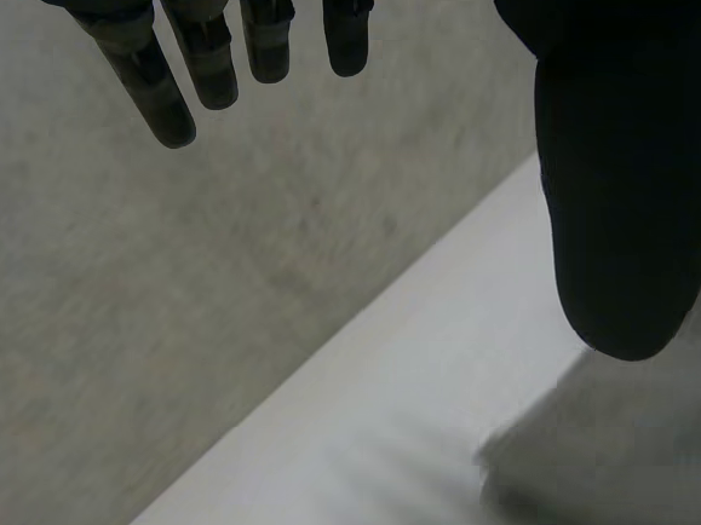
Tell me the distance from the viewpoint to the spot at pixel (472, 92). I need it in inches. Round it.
32
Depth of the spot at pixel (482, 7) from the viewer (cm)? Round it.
83
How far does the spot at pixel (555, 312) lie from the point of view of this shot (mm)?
355
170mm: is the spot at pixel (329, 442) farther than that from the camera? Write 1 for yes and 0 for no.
1
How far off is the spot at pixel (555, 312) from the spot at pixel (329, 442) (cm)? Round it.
22
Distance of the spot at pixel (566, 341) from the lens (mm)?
318
